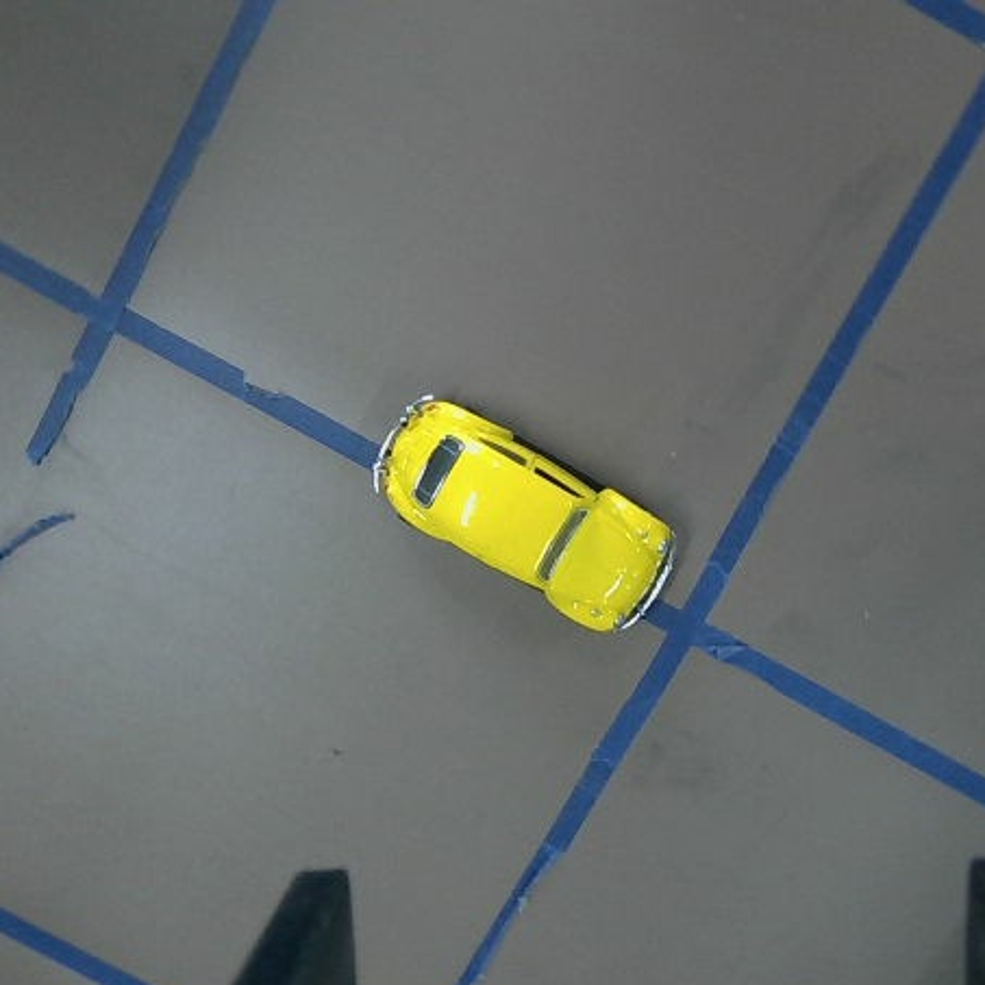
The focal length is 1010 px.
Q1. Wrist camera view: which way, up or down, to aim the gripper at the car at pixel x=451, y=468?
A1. Up

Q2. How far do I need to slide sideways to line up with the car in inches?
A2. 2.2 inches to the left

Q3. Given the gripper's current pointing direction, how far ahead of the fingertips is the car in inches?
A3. 7.8 inches

